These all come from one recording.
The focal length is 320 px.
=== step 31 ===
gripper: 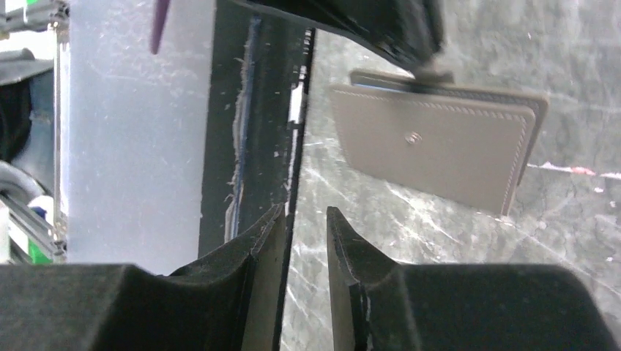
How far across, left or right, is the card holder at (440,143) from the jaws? Right 7.7 cm
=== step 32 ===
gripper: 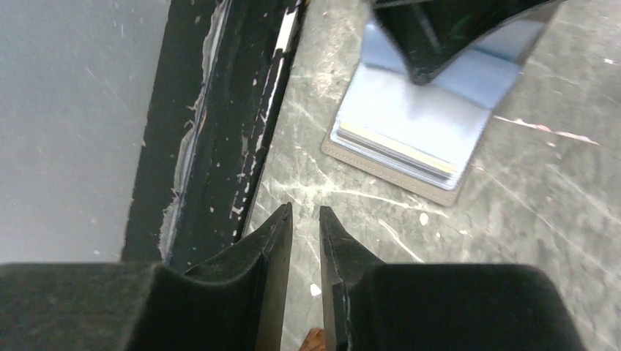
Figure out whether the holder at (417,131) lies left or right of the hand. Right
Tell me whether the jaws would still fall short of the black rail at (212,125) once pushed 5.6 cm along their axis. Yes
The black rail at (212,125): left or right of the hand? Left
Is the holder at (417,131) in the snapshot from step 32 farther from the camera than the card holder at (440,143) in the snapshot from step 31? Yes
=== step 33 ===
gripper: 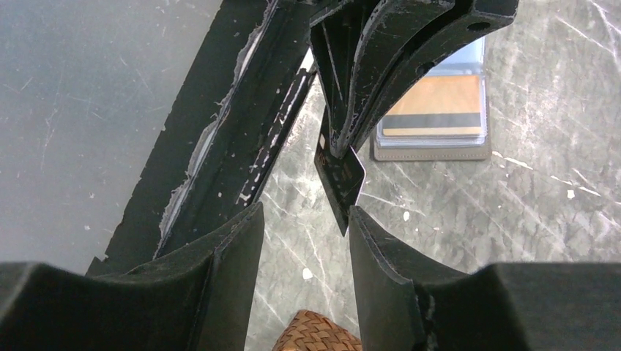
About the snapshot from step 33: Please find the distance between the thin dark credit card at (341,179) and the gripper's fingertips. 5.7 cm
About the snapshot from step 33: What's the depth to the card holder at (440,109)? 28.5 cm
